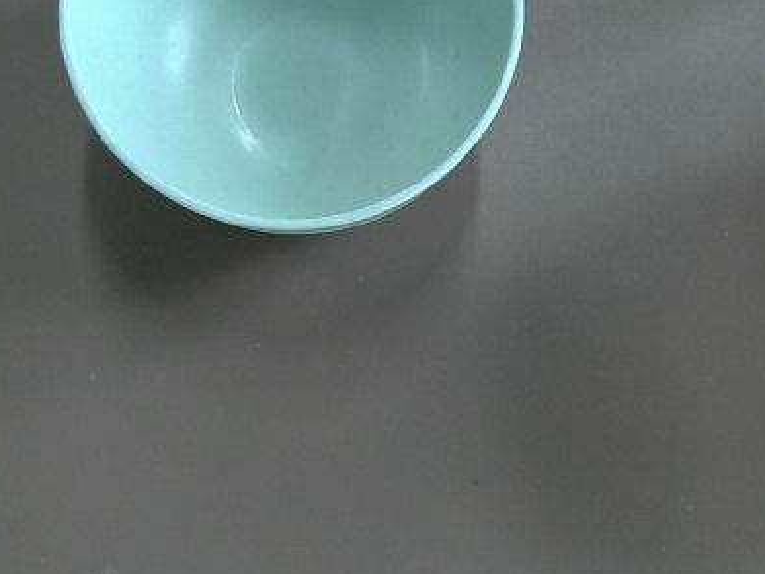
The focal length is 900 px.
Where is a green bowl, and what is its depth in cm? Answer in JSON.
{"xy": [287, 63], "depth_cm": 31.0}
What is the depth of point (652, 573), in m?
0.299
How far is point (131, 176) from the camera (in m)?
0.312
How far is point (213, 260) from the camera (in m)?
0.309
